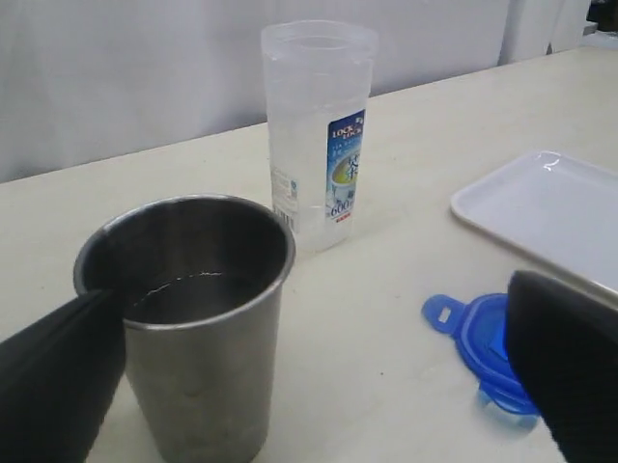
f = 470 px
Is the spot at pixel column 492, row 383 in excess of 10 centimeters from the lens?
yes
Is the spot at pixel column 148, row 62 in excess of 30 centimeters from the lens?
yes
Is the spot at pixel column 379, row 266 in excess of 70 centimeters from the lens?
no
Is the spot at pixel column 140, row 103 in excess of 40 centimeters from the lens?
yes
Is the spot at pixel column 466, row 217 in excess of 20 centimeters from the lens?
yes
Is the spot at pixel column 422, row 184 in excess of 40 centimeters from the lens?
yes
